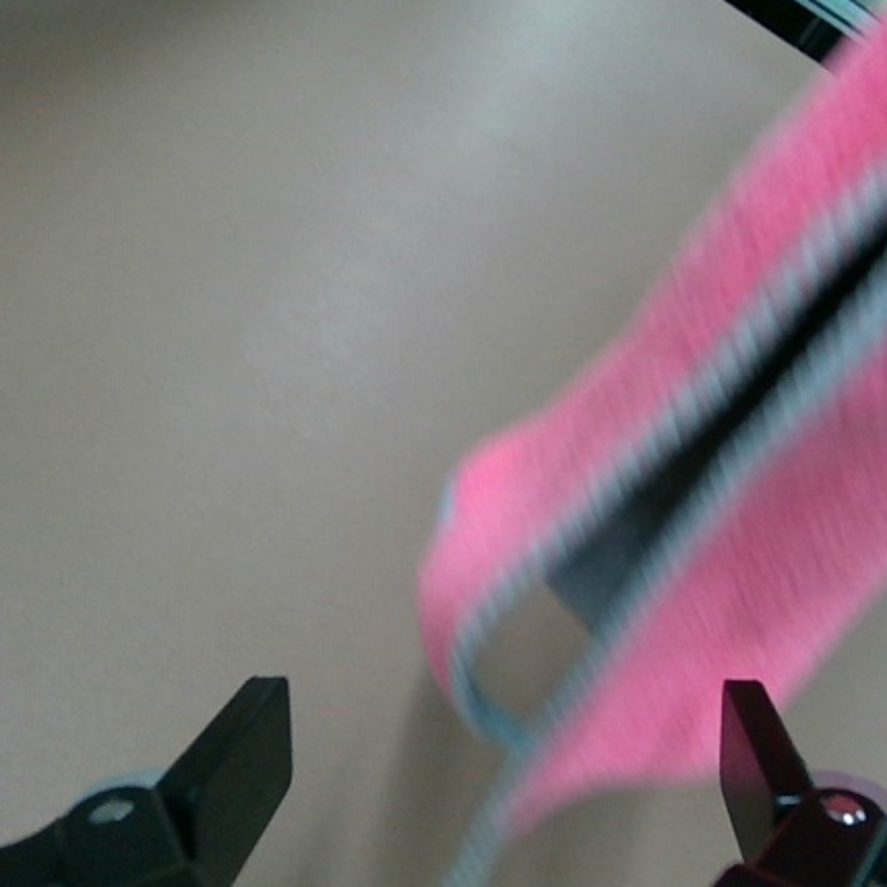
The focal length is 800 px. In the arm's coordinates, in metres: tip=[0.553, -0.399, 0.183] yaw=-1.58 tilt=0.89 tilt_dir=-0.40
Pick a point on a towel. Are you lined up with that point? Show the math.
Towel: pixel (838, 348)
Spot straight below the gripper: (314, 878)
Error right in the image ≈ 0.039 m
Error up in the image ≈ 0.049 m
Image right, in the arm's axes = (cos(yaw), sin(yaw)) = (cos(-1.58), sin(-1.58)) = (-0.009, -1.000)
Image up, in the arm's axes = (-sin(yaw), cos(yaw)) = (1.000, -0.009)
Move = error right × image right + error up × image up = 0.039 × (-0.009, -1.000) + 0.049 × (1.000, -0.009) = (0.049, -0.039) m
Goal = tip + move = (0.553, -0.399) + (0.049, -0.039) = (0.602, -0.438) m
Length of the move = √(0.049² + (-0.039)²) = 0.063 m
Lined up (within 0.02 m)? 0.063 ≥ 0.02, so no
